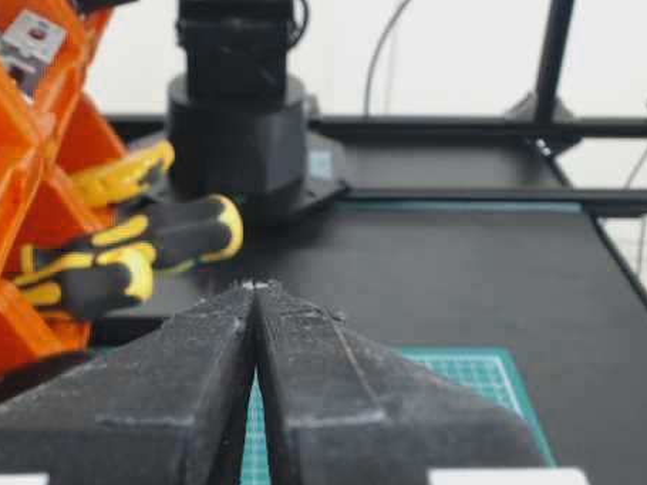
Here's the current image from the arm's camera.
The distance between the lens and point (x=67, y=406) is 6.9 centimetres.
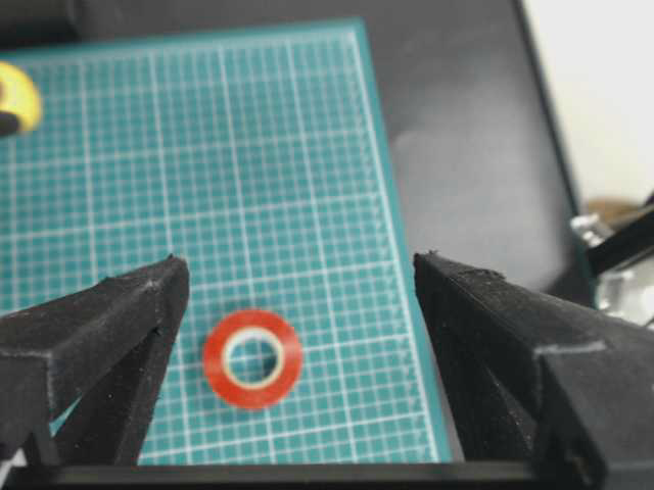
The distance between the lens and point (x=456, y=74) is 49.3 centimetres.
